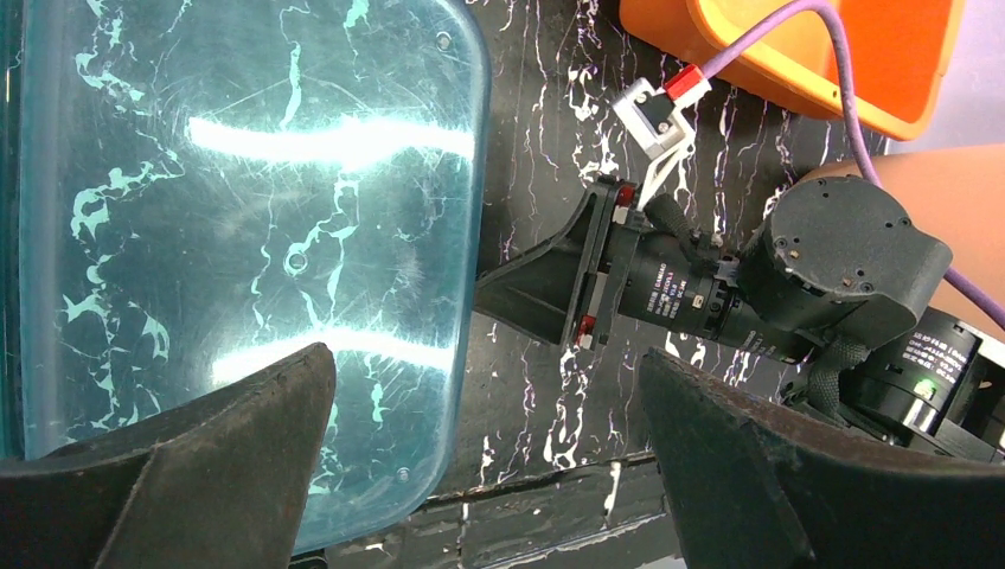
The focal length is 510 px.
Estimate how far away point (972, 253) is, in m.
0.424
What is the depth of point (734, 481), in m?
0.090
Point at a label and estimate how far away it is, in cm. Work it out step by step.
Pixel: (667, 289)
Endpoints: (659, 314), (674, 273)
Apparent size = sqrt((674 - 659)^2 + (314 - 273)^2) = 44 px
Physical size: about 2.5 cm
Distance from the camera = focal length * physical size / apparent size = 510 * 2.5 / 44 = 29.0 cm
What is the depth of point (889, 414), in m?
0.244
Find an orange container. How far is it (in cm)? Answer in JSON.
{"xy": [902, 32], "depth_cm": 52.1}
